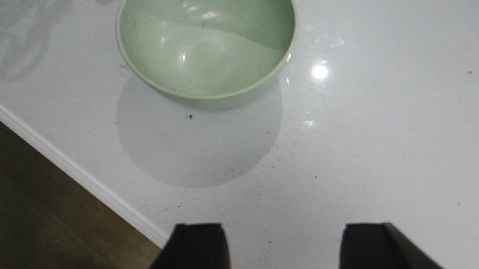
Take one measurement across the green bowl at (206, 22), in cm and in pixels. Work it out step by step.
Real size ≈ 12.7 cm
Edges: (116, 26), (294, 26)
Size in the image = 294 − 116 = 178 px
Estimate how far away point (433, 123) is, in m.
0.356
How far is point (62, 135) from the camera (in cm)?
34.1
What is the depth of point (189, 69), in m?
0.360
